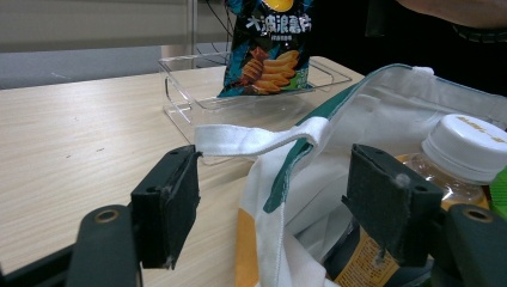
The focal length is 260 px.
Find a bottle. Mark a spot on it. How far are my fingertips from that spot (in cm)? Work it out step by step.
Where the fingertips would meet: at (275, 160), depth: about 11.4 cm
Bottle: at (459, 160), depth: about 11.3 cm
Forward = object depth - fingertip depth = 11.3 - 11.4 = -0.1 cm
Right of the fingertips: about 8.1 cm
Down from the fingertips: about 0.0 cm
Distance = sqrt(forward^2 + right^2 + down^2) = sqrt((-0.1)^2 + 8.1^2 + 0.0^2) = 8.1 cm
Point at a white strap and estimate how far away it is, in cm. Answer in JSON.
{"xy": [223, 140], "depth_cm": 18.4}
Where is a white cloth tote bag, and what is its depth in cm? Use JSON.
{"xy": [383, 115], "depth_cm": 27.7}
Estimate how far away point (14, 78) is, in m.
1.634
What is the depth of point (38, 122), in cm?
34.1
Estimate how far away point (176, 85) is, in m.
0.327
